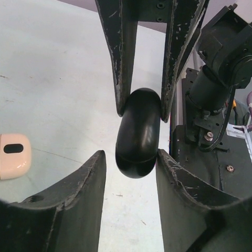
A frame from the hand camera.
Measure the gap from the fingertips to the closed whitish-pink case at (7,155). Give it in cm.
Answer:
About 15.2 cm
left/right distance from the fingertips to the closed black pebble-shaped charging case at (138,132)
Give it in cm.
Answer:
0.5 cm to the right
